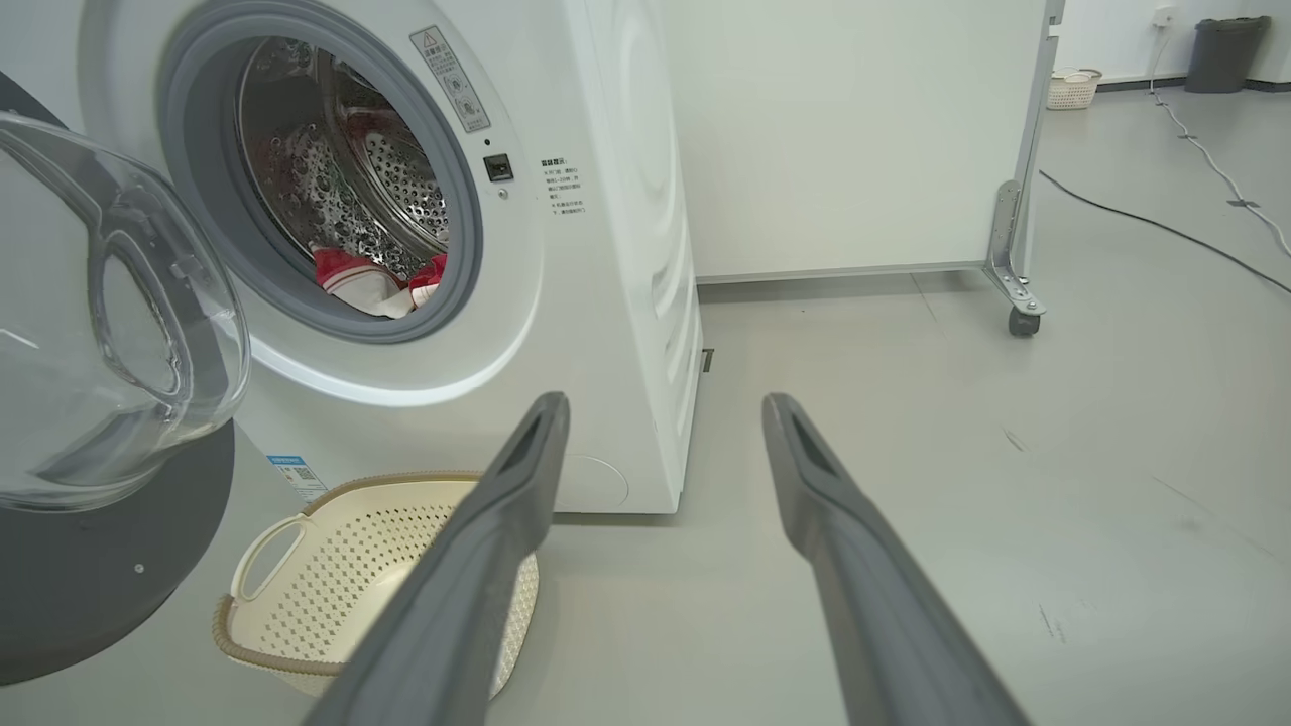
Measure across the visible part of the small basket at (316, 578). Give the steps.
True size ≈ 25.9 cm
Edges: (253, 667), (390, 477)
Apparent size = √((390 - 253)² + (667 - 477)²) = 234 px
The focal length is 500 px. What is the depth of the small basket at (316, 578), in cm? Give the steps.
Distance from the camera = focal length · true size / apparent size = 500 · 25.9 / 234 = 55.3 cm
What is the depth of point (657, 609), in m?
0.590
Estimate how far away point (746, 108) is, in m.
0.890
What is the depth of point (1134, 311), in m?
0.917
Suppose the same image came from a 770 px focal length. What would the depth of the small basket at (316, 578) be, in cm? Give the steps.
Distance from the camera = focal length · true size / apparent size = 770 · 25.9 / 234 = 85.2 cm
